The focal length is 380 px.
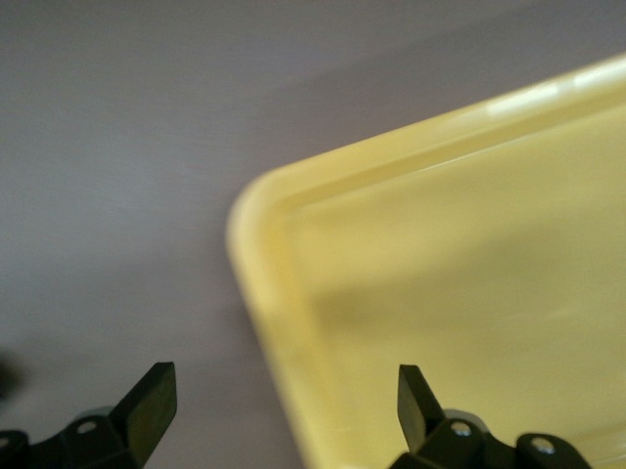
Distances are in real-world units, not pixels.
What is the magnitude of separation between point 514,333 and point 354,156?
147mm

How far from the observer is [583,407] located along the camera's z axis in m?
0.24

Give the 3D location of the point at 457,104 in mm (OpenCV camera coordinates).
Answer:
(78, -73, 207)

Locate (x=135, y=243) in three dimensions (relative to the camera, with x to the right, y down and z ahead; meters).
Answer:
(-0.106, 0.005, 0.223)

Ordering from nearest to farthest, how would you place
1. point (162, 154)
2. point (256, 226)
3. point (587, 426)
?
1. point (256, 226)
2. point (162, 154)
3. point (587, 426)

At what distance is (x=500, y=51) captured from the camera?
0.20m

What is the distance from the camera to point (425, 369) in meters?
0.23

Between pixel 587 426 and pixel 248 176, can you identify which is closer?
pixel 248 176

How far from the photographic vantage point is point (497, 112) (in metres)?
0.18

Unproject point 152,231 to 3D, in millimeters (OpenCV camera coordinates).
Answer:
(-96, -3, 221)

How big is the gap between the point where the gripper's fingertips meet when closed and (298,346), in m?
0.04

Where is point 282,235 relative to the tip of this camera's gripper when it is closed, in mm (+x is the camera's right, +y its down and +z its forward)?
(-8, -60, 51)

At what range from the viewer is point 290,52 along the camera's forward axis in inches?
8.03

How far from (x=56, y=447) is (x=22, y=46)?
212mm

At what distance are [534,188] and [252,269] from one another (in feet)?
0.54

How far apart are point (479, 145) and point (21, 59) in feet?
0.84

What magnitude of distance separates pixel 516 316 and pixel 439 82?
0.473ft

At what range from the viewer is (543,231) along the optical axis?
21.8 centimetres

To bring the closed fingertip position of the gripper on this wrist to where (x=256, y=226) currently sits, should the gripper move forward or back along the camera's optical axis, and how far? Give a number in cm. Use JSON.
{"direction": "forward", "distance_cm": 2.9}

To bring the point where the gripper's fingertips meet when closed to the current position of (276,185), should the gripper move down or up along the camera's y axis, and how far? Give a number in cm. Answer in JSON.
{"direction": "up", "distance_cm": 8.5}

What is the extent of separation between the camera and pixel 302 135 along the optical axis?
21.1 cm

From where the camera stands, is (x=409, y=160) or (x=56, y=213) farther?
(x=56, y=213)

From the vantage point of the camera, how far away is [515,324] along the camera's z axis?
227mm

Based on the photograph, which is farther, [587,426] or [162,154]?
[587,426]

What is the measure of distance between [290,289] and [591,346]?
18.8cm

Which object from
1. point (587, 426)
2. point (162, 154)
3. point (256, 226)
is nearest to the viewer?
point (256, 226)

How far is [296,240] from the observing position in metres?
0.22
